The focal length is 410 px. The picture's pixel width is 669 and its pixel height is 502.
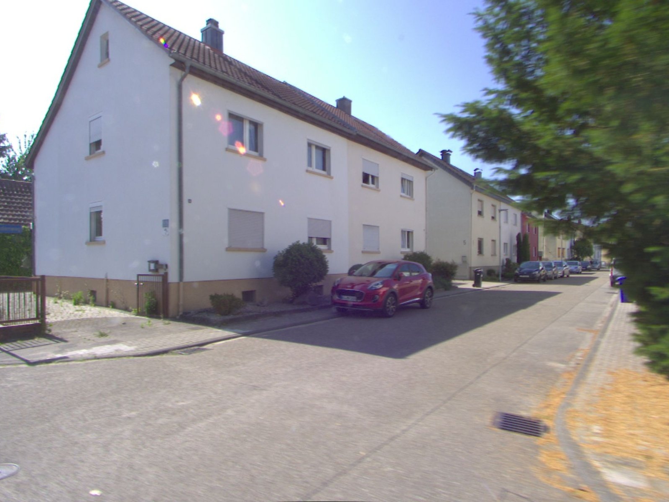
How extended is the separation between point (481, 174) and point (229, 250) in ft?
117

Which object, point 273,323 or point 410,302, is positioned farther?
point 410,302

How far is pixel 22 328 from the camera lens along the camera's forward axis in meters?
7.88

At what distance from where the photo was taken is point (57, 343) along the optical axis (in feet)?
24.7

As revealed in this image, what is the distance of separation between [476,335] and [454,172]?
2338 cm

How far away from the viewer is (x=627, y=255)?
4.00 m

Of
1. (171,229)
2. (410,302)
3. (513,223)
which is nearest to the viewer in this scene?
(171,229)

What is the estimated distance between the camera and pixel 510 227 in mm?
39353

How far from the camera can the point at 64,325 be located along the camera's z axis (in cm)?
935

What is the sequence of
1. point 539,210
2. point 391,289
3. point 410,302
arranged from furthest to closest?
point 410,302 → point 391,289 → point 539,210

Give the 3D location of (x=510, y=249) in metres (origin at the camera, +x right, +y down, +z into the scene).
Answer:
(16.56, -0.12, 39.30)

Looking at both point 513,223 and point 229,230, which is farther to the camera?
point 513,223

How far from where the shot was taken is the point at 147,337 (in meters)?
8.09

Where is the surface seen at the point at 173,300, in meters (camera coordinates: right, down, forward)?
(-4.19, 1.25, 10.54)

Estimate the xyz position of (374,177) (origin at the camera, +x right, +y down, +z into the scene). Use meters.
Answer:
(1.87, -3.30, 19.28)

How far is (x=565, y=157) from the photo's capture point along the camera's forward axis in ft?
11.5

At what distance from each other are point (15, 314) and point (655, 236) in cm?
1029

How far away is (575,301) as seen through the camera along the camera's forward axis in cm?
1656

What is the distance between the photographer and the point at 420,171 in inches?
906

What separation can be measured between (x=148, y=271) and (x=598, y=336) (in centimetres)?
1110

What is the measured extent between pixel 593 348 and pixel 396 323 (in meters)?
4.28

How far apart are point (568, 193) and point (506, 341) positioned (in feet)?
16.5

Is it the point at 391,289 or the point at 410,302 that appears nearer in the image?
the point at 391,289
